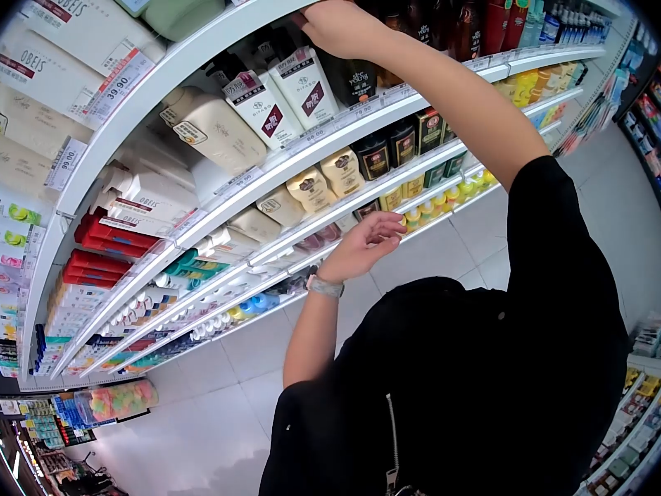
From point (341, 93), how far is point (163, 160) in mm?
395

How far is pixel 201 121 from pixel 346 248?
298 millimetres

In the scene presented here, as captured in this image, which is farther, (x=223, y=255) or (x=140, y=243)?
(x=223, y=255)

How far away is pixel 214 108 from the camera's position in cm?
30.4

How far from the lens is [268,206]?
2.018ft

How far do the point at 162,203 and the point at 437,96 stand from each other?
460 millimetres

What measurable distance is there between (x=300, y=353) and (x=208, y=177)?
42.0cm

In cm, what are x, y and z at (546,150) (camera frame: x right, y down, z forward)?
(24.4, -11.1, 19.3)

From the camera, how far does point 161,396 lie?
1.550 m

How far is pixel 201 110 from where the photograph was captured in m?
0.292

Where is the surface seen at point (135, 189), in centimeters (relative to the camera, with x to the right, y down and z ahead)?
(-32.1, -9.9, 32.0)

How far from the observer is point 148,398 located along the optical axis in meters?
1.464

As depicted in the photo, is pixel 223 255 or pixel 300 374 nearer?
pixel 300 374

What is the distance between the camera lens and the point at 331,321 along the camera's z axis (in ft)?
1.415

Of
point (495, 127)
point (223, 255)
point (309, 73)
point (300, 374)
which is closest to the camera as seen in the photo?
point (495, 127)

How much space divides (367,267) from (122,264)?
56.6 centimetres

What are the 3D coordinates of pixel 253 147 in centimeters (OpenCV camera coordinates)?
(-13.6, -18.0, 41.3)

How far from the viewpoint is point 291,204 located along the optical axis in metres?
0.681

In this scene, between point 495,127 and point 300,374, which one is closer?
point 495,127

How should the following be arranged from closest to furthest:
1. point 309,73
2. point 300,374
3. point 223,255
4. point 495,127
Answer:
point 495,127
point 309,73
point 300,374
point 223,255

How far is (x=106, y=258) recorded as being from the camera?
1.355 ft

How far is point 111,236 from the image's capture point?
35.8 cm

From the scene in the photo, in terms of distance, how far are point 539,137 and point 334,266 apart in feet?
1.159
